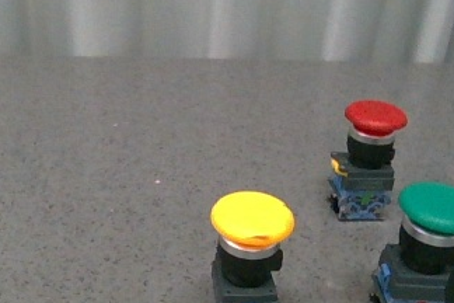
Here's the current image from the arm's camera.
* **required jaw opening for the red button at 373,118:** 36 mm
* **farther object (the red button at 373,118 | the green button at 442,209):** the red button
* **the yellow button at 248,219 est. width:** 38 mm
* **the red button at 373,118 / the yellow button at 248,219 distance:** 143 mm
